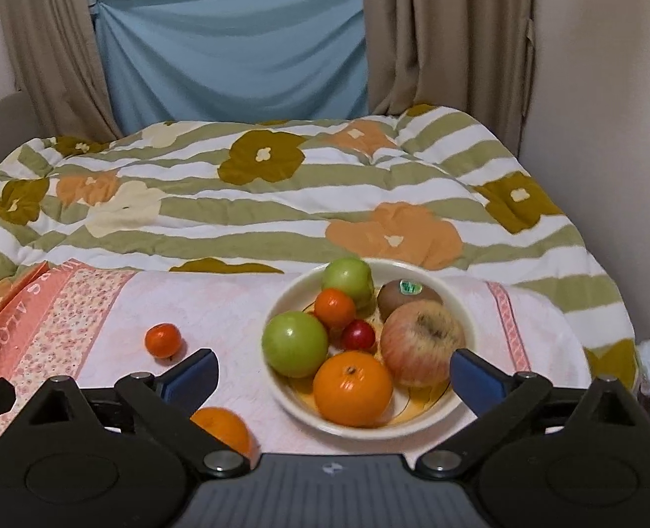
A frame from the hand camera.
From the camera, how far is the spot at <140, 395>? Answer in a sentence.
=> Seen from the camera, the spot at <140, 395> lies at a depth of 7.7 cm.
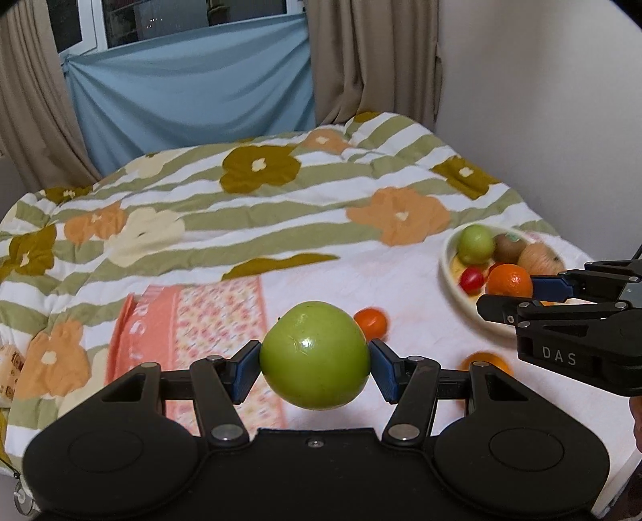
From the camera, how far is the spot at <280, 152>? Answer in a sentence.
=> Seen from the camera, the spot at <280, 152> lies at a depth of 89.8 cm.
